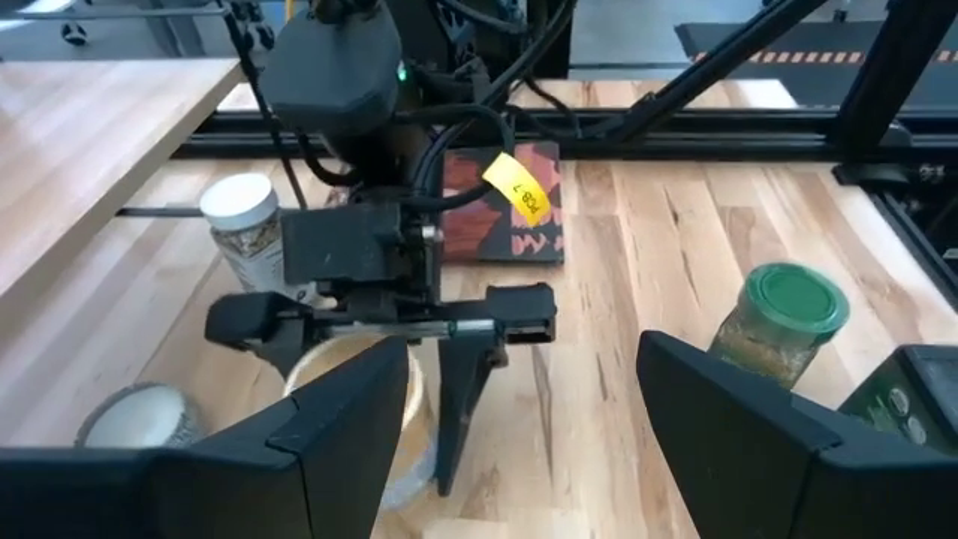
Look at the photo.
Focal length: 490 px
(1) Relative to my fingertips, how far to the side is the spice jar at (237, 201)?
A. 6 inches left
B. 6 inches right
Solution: A
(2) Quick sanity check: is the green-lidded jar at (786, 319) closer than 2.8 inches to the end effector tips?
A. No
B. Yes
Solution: A
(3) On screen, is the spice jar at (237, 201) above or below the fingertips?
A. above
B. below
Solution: A
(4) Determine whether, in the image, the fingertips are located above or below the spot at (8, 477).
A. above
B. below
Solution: A
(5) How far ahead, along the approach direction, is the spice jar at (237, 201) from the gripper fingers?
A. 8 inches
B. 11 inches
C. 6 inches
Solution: A
